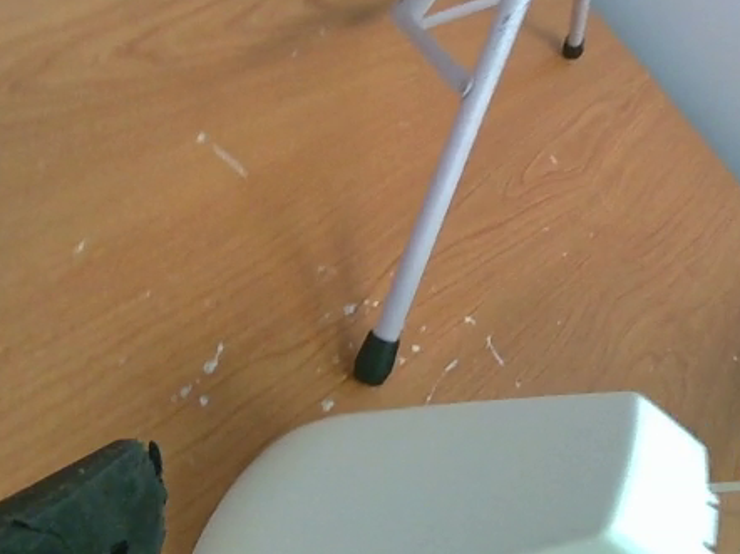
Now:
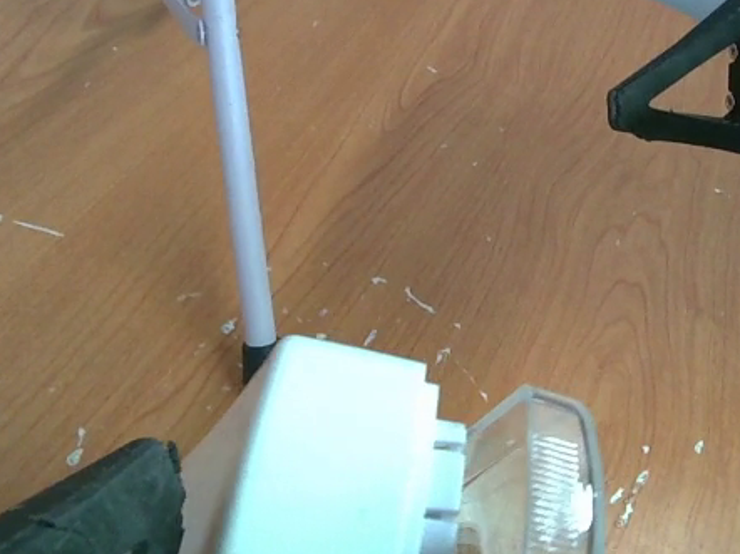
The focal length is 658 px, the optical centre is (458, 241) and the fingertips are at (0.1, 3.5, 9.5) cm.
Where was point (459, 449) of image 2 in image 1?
[716, 507]
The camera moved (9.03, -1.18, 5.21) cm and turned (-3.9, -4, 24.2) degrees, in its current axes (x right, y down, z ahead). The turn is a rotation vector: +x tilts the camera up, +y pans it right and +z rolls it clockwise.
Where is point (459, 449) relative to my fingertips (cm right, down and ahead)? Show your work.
Match in image 1: (716, 507)
Lens distortion: small
With the camera's turn undone = (716, 507) rotated by (3.9, 4, -24.2) degrees = (844, 326)
Shift in x = 844 − 459 = 385 px
Pixels from centre = 844 − 458 = 386 px
Depth = (focal length × move right − pixels from centre × move ahead) ÷ shift = (658 × 9.03 − 386 × 5.21) ÷ 385 = (5941.74 − 2011.06) ÷ 385 = 3930.68 ÷ 385 = 10.2 cm
Right of the camera = (x − centre x) × depth ÷ focal length = (459 − 458) × 10.2 ÷ 658 = 0.0 cm
Down from the camera = (y − centre y) × depth ÷ focal length = (449 − 241) × 10.2 ÷ 658 = 3.2 cm
Offset = (right, down, depth) − fingertips = (0.0, 3.2, 10.2) − (0.1, 3.5, 9.5) = (-0.1, -0.3, 0.7) cm
Between the fingers? maybe
